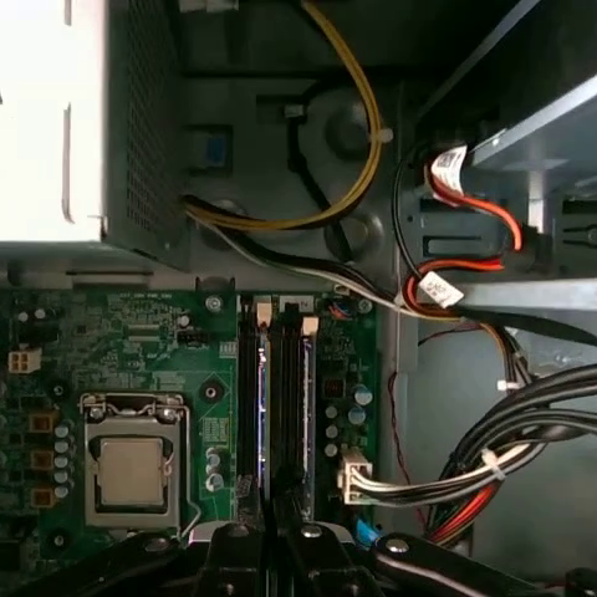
[request] If this photo were flipped horizontally, which side would the square silver processor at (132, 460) be on, right or left?
[reply] right
[request] Pushed sideways the long way to the frame's border, which border does the square silver processor hit, left or right?
[reply] right
